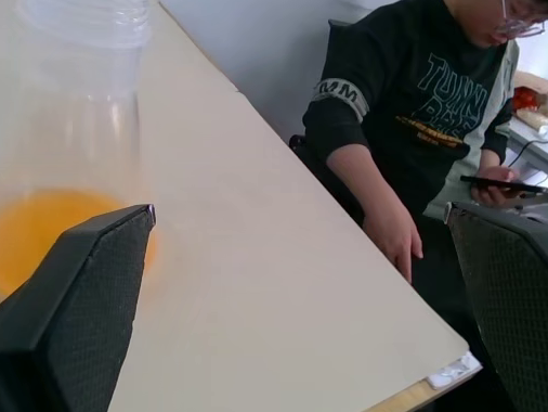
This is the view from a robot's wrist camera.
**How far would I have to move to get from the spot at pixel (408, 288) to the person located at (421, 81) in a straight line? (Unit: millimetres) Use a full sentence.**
A straight line from the spot at pixel (408, 288) to the person located at (421, 81) would be 633 millimetres long.

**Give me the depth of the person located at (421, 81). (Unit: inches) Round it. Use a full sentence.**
The depth of the person located at (421, 81) is 34 inches.

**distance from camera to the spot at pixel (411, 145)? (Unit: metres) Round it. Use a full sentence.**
The z-distance from the camera to the spot at pixel (411, 145) is 0.89 metres.

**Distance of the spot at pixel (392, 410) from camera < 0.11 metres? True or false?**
false

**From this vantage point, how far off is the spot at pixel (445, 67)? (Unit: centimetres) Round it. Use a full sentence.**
Along the camera's viewing axis, the spot at pixel (445, 67) is 88 centimetres out.

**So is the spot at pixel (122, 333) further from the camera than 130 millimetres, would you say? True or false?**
false

